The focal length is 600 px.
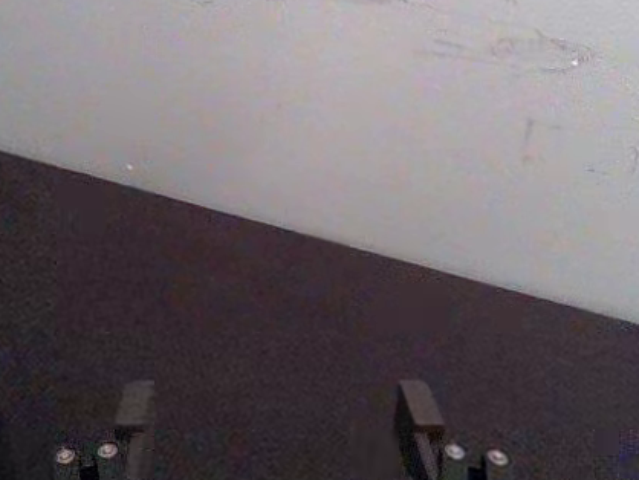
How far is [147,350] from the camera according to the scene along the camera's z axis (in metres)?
0.306

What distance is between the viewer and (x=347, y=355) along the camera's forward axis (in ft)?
1.107

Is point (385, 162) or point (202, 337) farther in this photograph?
point (385, 162)

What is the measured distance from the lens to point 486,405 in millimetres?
333

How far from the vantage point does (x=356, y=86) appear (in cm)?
37.5

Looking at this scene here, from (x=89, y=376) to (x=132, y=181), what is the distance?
0.190 metres

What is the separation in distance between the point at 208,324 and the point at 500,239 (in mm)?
205

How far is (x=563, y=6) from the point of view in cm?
33.6

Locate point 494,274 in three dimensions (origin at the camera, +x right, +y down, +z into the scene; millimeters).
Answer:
(119, 23, 431)

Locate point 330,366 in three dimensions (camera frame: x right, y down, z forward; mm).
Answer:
(5, 67, 328)

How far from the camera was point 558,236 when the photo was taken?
408mm

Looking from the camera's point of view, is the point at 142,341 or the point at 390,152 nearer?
the point at 142,341

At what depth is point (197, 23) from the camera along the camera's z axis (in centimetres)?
36.7

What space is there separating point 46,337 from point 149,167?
0.168m

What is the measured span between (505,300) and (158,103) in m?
0.266

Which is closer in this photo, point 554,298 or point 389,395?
point 389,395

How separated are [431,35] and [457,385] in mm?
198

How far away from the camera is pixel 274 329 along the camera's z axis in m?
0.340

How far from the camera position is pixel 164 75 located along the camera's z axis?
0.389 metres

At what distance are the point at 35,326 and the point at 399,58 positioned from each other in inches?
10.05

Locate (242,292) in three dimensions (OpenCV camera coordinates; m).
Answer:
(-0.046, 0.031, 0.359)
